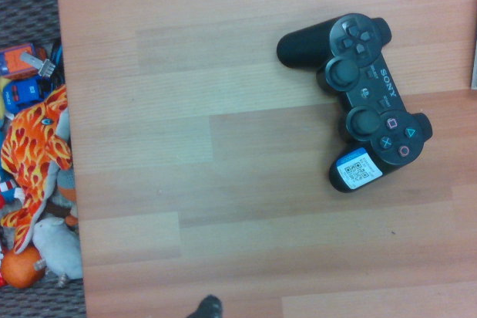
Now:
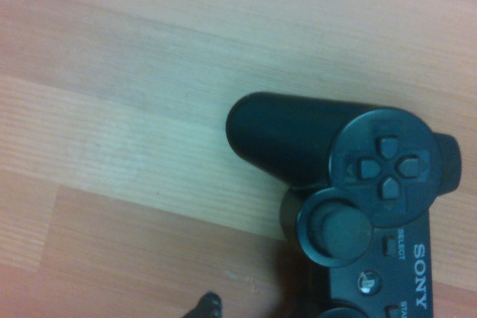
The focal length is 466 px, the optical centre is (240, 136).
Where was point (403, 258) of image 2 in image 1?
[377, 77]
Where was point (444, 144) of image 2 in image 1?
[377, 22]
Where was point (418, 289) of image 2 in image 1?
[389, 89]
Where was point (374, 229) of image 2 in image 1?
[359, 68]
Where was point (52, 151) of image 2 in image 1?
[199, 101]
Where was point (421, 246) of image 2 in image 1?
[384, 70]
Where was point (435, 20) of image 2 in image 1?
out of view
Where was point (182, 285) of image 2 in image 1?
[283, 141]
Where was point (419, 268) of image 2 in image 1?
[386, 80]
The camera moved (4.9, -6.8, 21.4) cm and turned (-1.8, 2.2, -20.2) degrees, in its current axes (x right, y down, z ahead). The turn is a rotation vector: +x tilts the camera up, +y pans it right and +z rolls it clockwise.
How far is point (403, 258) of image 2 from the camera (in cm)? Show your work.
In image 1: (377, 77)
Lens distortion: small
With the camera's turn undone = (377, 77) rotated by (1.8, -2.2, 20.2) degrees = (373, 111)
Parallax in y = 111 − 258 = -147 px
Pixels from centre = 111 − 136 = -25 px
Depth = (focal length × move down − pixels from centre × move ahead) / parallax = (466 × (-6.8) − (-25) × 21.4) / (-147) = (-3168.8 − (-535)) / (-147) = -2633.8 / (-147) = 17.9 cm
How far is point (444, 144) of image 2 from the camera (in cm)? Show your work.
In image 1: (377, 22)
Lens distortion: small
With the camera's turn undone = (377, 22) rotated by (1.8, -2.2, 20.2) degrees = (392, 59)
Parallax in y = 59 − 144 = -85 px
Pixels from centre = 59 − 136 = -77 px
Depth = (focal length × move down − pixels from centre × move ahead) / parallax = (466 × (-6.8) − (-77) × 21.4) / (-85) = (-3168.8 − (-1647.8)) / (-85) = -1521 / (-85) = 17.9 cm
